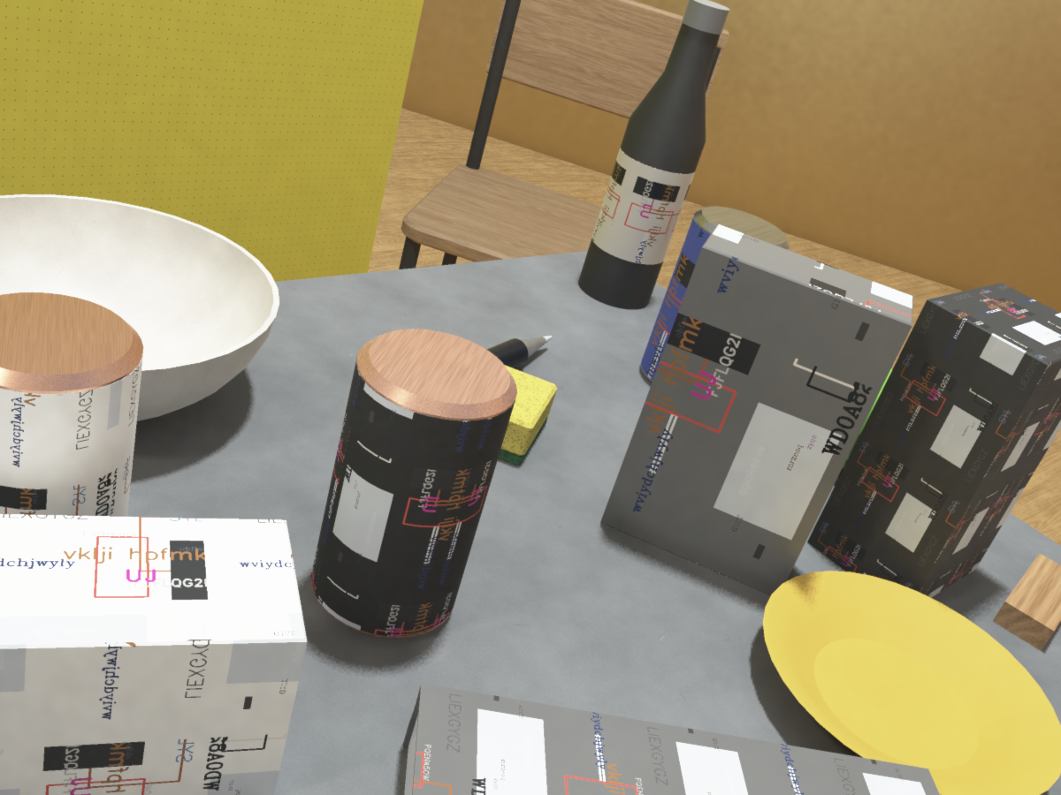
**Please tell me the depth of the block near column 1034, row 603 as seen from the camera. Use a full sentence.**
The distance from the camera to the block near column 1034, row 603 is 59.8 cm.

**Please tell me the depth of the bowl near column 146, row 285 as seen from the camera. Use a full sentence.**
The distance from the camera to the bowl near column 146, row 285 is 62.6 cm.

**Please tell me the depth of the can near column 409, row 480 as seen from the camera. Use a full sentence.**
The distance from the camera to the can near column 409, row 480 is 41.6 cm.

